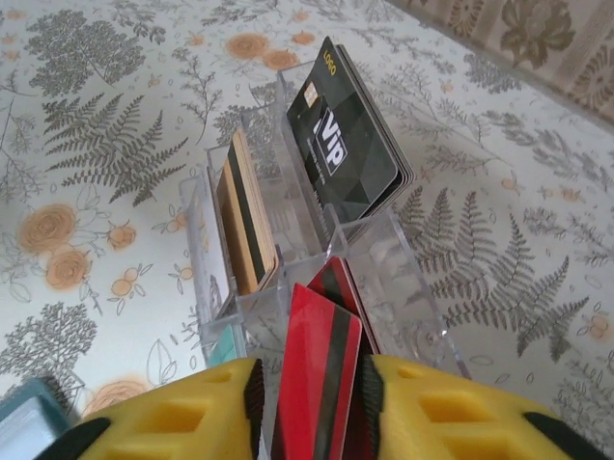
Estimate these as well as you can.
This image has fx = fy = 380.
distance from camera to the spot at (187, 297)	0.238 m
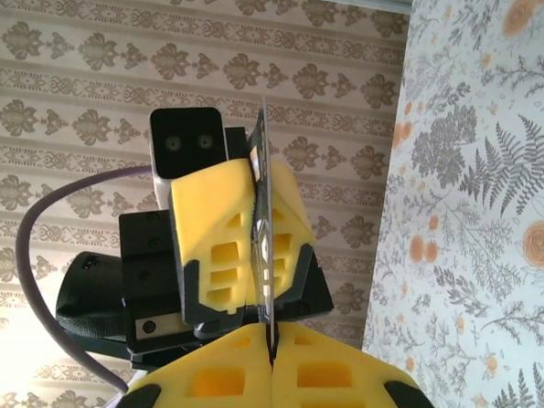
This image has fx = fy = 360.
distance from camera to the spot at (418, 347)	0.484 m
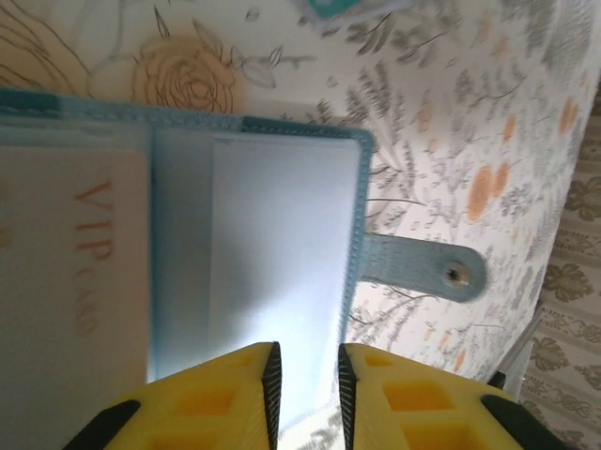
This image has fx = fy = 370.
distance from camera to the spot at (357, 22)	0.123 m
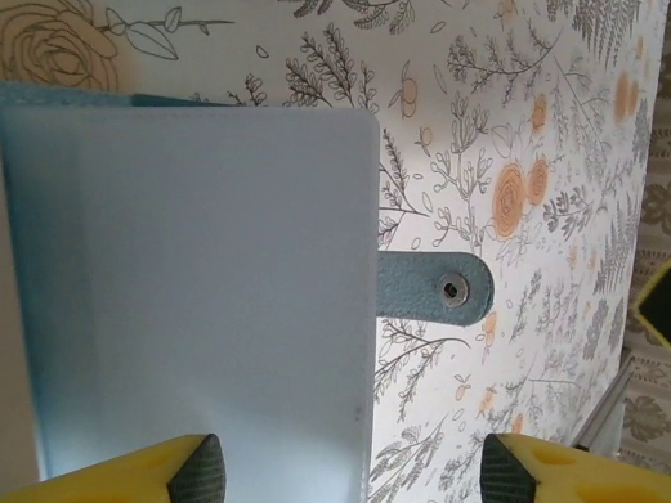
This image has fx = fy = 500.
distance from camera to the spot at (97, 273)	0.095 m
